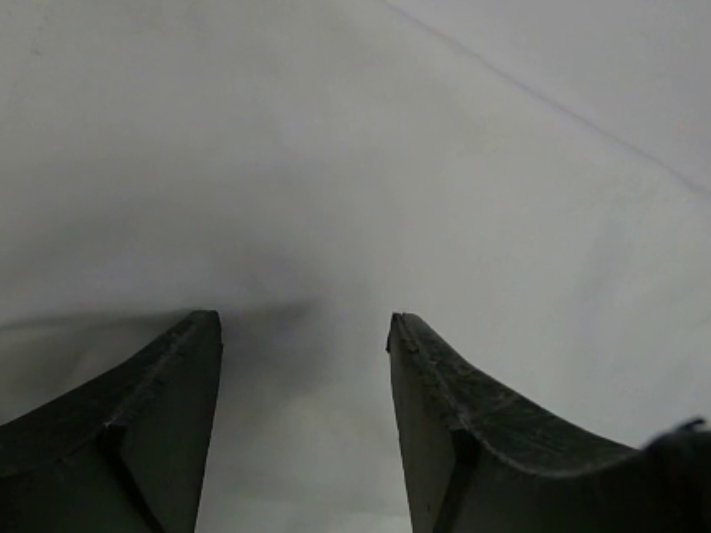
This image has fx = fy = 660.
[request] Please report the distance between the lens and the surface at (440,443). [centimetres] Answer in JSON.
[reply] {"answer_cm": 8.8}
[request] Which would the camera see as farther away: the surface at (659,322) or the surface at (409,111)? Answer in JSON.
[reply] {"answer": "surface at (659,322)"}
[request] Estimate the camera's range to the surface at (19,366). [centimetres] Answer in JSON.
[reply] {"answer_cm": 13.1}
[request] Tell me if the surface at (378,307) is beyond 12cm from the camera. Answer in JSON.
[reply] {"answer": true}
